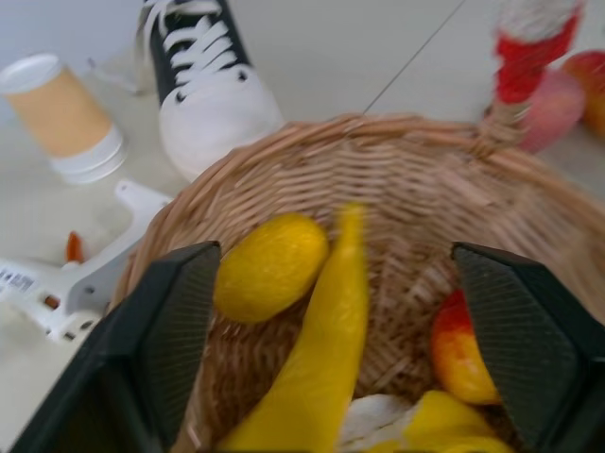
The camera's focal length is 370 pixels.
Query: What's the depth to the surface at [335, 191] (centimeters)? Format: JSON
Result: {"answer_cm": 21.4}
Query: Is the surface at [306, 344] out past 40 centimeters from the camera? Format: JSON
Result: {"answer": false}
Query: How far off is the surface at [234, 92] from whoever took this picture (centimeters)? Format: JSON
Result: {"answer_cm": 29.0}
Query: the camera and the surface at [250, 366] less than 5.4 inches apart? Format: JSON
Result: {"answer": false}
